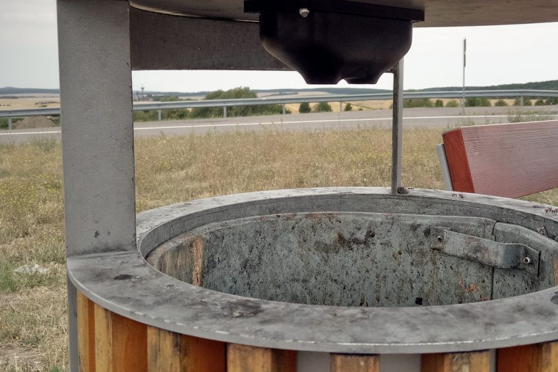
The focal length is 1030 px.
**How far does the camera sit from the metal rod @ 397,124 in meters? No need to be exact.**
The camera is separated from the metal rod @ 397,124 by 1.08 m.

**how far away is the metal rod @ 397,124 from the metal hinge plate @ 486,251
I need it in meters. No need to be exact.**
In the real scene, the metal hinge plate @ 486,251 and the metal rod @ 397,124 are separated by 0.16 m, point to point.

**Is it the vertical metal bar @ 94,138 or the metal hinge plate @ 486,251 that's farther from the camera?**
Comparing the vertical metal bar @ 94,138 with the metal hinge plate @ 486,251, the object at greater depth is the metal hinge plate.

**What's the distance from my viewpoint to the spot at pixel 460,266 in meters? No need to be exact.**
The spot at pixel 460,266 sits 1.05 m from the camera.

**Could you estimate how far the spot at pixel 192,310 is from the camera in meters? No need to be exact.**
The spot at pixel 192,310 appears at a camera distance of 0.76 m.

